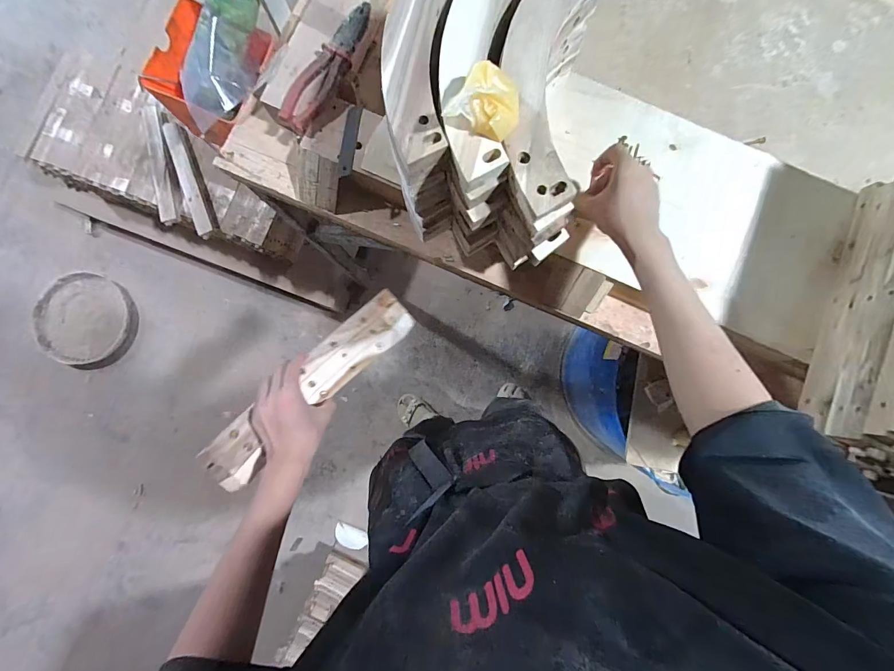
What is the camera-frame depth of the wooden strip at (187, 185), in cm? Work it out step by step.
Edges: (172, 120), (207, 238)
Real span parallel to the image plane ≈ 32.5 cm
Span in pixels = √((207 - 172)² + (238 - 120)²) = 123 px
Focal length ≈ 380 px
Depth = focal length · real span / span in pixels = 380 · 32.5 / 123 = 100.4 cm
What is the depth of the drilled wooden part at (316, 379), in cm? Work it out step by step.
Edges: (213, 477), (400, 302)
Real span parallel to the image plane ≈ 31.7 cm
Span in pixels = √((400 - 213)² + (477 - 302)²) = 256 px
Depth = focal length · real span / span in pixels = 380 · 31.7 / 256 = 47.1 cm
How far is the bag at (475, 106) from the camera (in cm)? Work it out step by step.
Edges: (496, 65), (453, 127)
Real span parallel to the image plane ≈ 6.1 cm
Span in pixels = √((496 - 453)² + (127 - 65)²) = 75 px
Depth = focal length · real span / span in pixels = 380 · 6.1 / 75 = 30.9 cm
